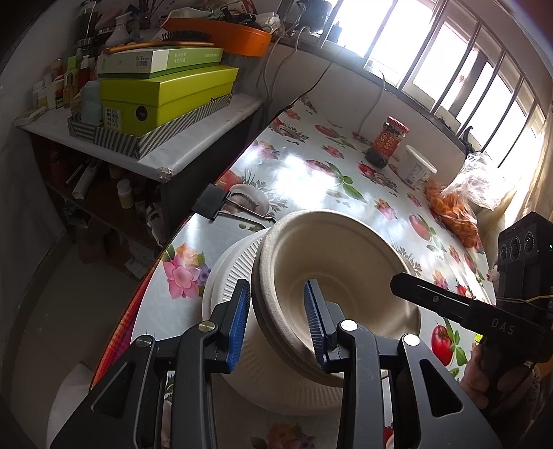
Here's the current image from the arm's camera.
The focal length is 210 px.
[INFO] camera range to pixel (390, 91): 48 cm
[INFO] distance pixel (362, 152) to pixel (155, 108): 51 cm
[INFO] camera range to pixel (155, 108): 23 cm
